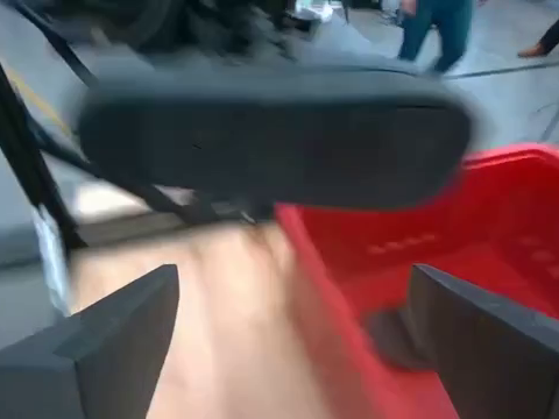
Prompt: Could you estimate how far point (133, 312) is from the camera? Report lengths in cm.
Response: 7.4 centimetres.

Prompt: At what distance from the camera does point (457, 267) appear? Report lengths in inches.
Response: 25.3 inches.

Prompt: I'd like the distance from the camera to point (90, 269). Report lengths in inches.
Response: 24.0 inches.

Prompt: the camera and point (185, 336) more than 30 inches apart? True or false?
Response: False.

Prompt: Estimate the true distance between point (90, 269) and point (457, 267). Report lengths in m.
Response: 0.614 metres.

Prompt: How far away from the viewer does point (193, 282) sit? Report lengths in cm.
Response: 60.1 centimetres.

